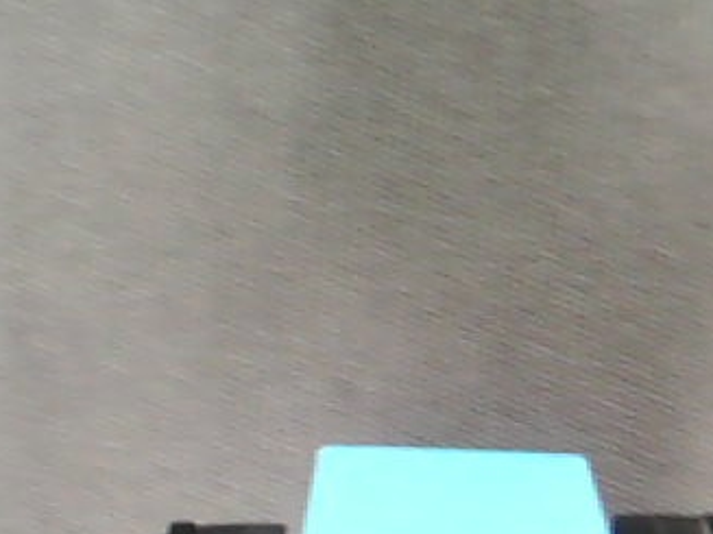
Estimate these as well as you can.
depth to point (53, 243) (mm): 210
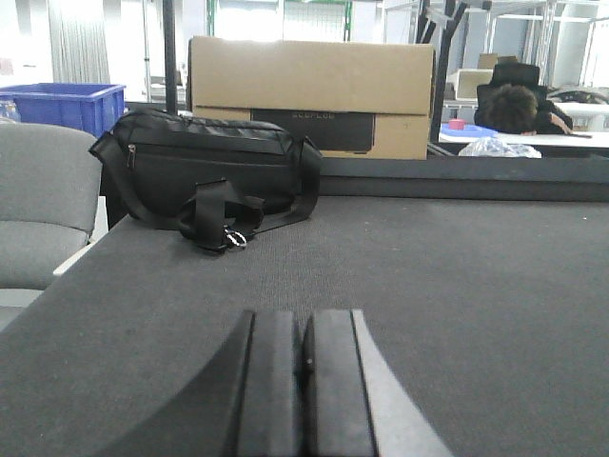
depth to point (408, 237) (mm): 692
